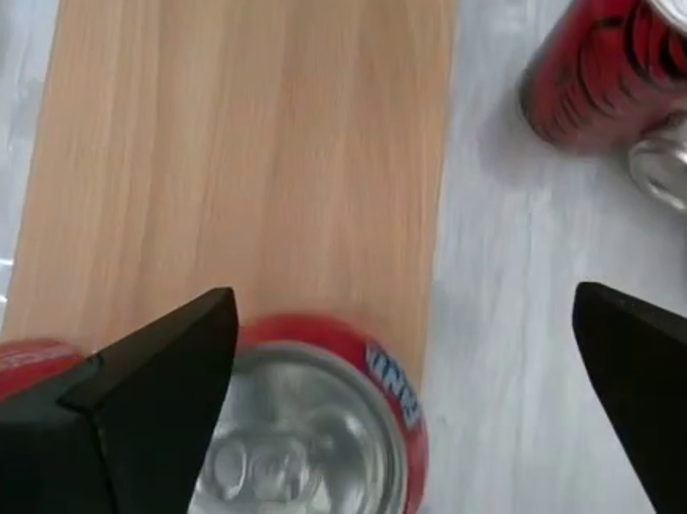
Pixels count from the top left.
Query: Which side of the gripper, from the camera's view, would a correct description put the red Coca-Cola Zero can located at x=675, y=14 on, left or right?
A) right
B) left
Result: A) right
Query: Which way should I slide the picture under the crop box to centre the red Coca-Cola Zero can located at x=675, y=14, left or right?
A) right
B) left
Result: B) left
